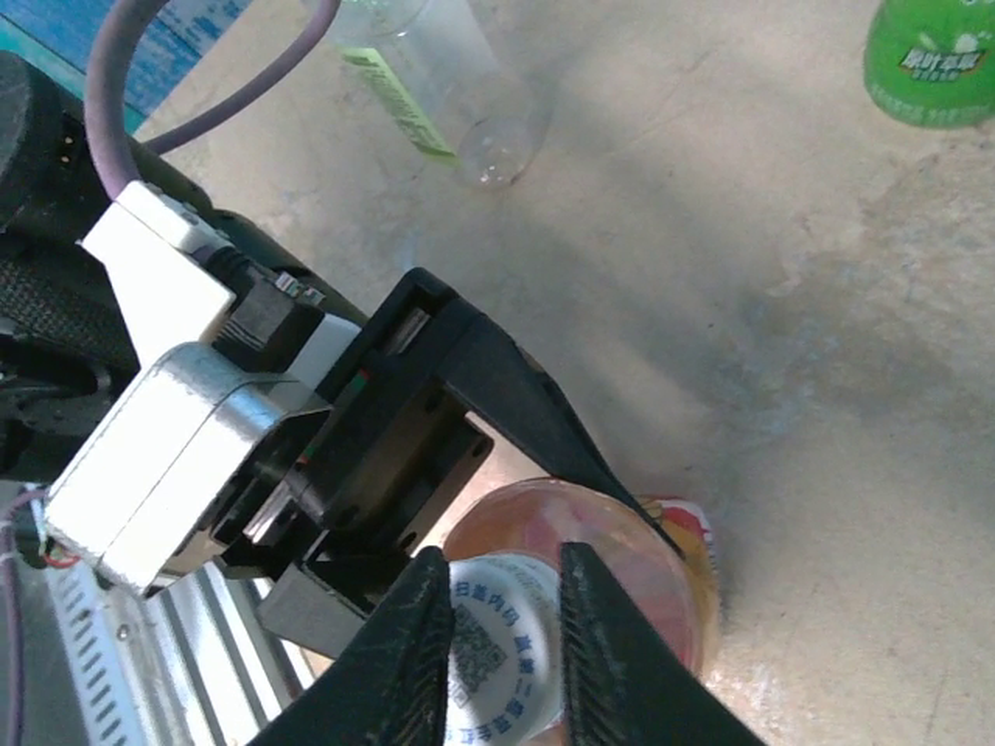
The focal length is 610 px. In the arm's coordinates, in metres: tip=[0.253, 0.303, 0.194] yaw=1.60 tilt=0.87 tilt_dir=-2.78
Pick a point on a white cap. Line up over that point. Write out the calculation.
White cap: at (506, 669)
Where the gripper would land: (507, 576)
Gap right in the image: about 0.001 m
Gap up in the image: about -0.013 m
Image right, in the arm's axes = (cos(yaw), sin(yaw)) = (cos(1.60), sin(1.60)) = (-0.029, 1.000)
Image up, in the arm's axes = (-sin(yaw), cos(yaw)) = (-1.000, -0.029)
Move = gap right * image right + gap up * image up = 0.001 * (-0.029, 1.000) + (-0.013) * (-1.000, -0.029) = (0.013, 0.001) m
Target = tip + move = (0.253, 0.303) + (0.013, 0.001) = (0.266, 0.304) m
Distance to move = sqrt(0.013^2 + 0.001^2) = 0.013 m
Already lined up (within 0.02 m)? 0.013 < 0.02, so yes
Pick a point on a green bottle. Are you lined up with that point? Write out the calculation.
Green bottle: at (927, 58)
Where the gripper would land: (507, 576)
Gap right in the image: about 0.124 m
Gap up in the image: about 0.191 m
Image right, in the arm's axes = (cos(yaw), sin(yaw)) = (cos(1.60), sin(1.60)) = (-0.029, 1.000)
Image up, in the arm's axes = (-sin(yaw), cos(yaw)) = (-1.000, -0.029)
Move = gap right * image right + gap up * image up = 0.124 * (-0.029, 1.000) + 0.191 * (-1.000, -0.029) = (-0.195, 0.118) m
Target = tip + move = (0.253, 0.303) + (-0.195, 0.118) = (0.058, 0.421) m
Distance to move = sqrt((-0.195)^2 + 0.118^2) = 0.228 m
Lined up (within 0.02 m)? 0.228 >= 0.02, so no
